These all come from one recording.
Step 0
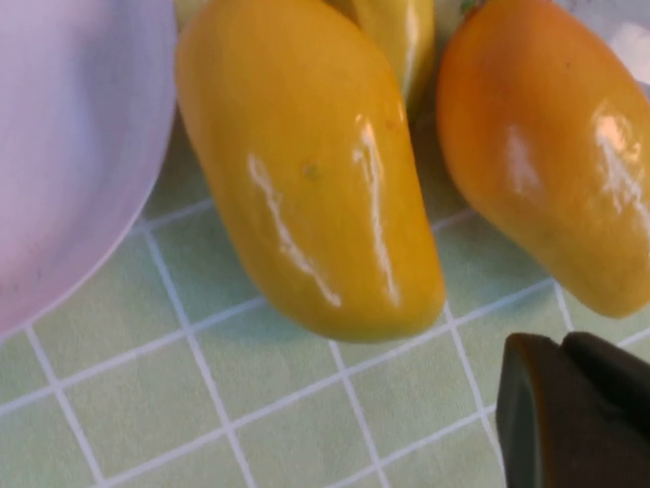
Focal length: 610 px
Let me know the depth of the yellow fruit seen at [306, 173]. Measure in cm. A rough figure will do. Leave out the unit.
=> 17
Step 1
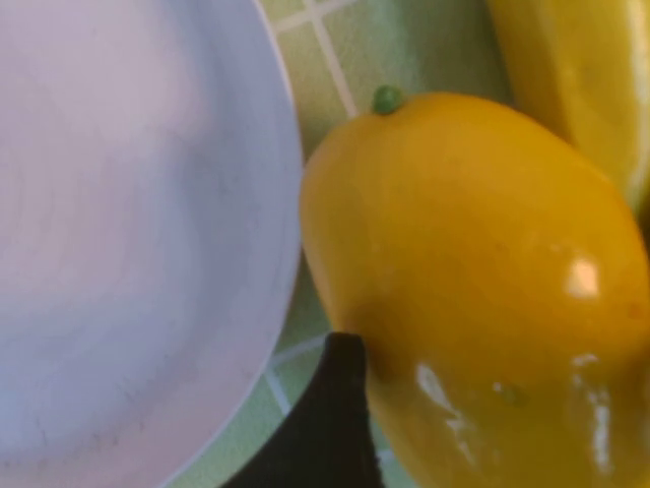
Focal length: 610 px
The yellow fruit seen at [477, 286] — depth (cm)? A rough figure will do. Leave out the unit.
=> 10
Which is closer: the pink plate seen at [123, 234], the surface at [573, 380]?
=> surface at [573, 380]
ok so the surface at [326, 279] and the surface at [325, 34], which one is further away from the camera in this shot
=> surface at [325, 34]
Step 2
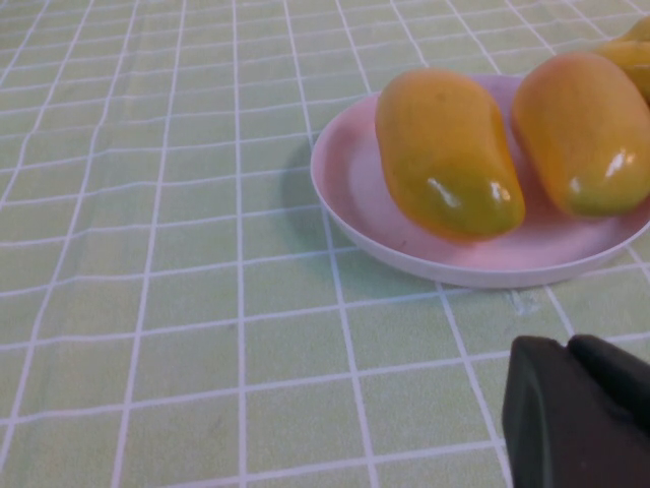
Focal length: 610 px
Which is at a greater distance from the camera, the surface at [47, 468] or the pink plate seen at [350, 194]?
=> pink plate seen at [350, 194]
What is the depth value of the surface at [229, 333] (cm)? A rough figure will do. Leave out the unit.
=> 29
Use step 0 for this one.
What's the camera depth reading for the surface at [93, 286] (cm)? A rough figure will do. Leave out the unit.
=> 21
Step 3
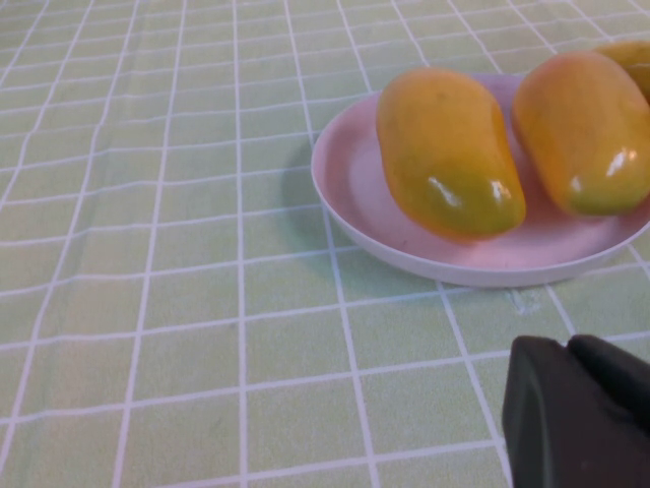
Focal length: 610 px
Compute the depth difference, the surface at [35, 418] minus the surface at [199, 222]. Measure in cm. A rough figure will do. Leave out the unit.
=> -9
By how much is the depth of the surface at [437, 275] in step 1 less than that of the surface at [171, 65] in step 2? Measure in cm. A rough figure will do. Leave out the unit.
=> 41
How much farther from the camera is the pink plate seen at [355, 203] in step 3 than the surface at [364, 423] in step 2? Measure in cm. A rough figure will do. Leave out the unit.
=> 10
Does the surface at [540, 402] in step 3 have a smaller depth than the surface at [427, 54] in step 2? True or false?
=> true
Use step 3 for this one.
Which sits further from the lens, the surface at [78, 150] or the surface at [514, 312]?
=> surface at [78, 150]
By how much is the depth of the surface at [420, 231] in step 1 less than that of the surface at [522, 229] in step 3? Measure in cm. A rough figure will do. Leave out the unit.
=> 21
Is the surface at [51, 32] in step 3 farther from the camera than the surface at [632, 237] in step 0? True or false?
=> true
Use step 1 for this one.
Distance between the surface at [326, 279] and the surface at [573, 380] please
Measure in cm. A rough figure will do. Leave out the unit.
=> 5
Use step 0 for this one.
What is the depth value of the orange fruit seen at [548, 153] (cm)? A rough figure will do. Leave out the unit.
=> 19
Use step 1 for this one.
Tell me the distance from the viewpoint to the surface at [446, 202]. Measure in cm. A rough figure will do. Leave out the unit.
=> 11
